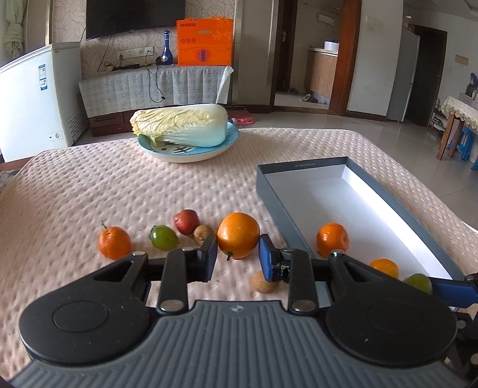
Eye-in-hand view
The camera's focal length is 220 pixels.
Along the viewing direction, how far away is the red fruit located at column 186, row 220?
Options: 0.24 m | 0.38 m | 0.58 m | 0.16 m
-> 0.24 m
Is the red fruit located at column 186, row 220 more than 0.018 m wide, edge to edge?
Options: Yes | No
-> Yes
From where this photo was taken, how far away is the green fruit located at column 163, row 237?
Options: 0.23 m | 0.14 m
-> 0.23 m
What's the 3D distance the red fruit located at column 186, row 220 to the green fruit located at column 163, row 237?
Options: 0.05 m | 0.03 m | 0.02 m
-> 0.03 m
